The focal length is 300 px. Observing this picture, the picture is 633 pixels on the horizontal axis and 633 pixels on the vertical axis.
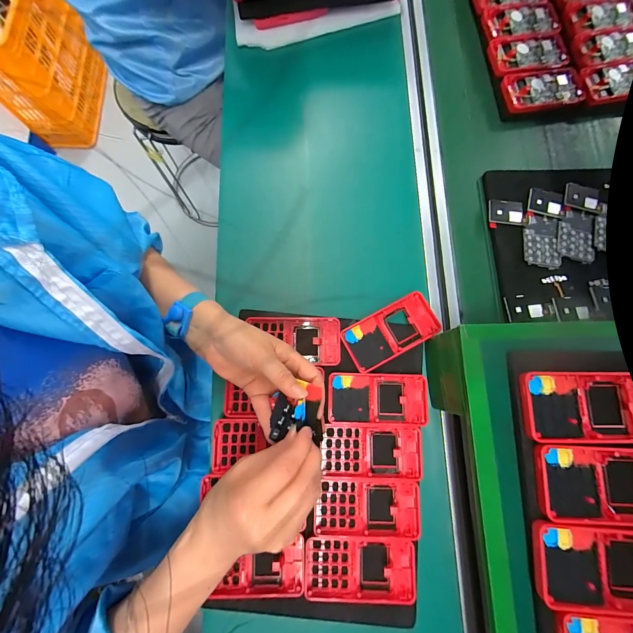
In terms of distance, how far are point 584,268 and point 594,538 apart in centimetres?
35.2

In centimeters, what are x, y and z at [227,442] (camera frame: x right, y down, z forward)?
(-10.9, 15.4, 37.1)

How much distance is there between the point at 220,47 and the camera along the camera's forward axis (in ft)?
2.251

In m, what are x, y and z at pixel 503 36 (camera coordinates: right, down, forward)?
(0.317, -0.474, 0.512)

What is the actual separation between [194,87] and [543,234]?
0.774 metres

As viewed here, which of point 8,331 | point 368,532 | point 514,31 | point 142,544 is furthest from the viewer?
point 514,31

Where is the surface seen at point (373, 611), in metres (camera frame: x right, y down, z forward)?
(0.066, 0.340, 0.348)

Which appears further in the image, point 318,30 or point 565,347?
point 318,30

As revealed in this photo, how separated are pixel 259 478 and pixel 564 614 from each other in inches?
10.73

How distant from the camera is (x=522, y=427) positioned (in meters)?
0.286

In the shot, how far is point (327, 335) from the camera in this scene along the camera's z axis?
0.400 metres

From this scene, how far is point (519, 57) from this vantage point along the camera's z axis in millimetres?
508

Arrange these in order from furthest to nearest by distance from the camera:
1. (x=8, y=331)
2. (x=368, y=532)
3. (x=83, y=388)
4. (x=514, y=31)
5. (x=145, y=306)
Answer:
(x=514, y=31), (x=368, y=532), (x=145, y=306), (x=83, y=388), (x=8, y=331)

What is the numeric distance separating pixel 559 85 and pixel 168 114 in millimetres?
799

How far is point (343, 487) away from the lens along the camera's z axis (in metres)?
0.364

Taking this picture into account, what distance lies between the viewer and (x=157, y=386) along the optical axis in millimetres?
343

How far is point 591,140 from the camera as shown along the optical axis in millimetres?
514

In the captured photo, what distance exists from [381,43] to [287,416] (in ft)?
2.157

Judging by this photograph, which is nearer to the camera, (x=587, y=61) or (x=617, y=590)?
(x=617, y=590)

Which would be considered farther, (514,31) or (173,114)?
(173,114)

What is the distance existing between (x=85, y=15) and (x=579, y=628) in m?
1.096

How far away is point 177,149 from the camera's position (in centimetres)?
126.9

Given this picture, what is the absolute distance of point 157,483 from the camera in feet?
1.131
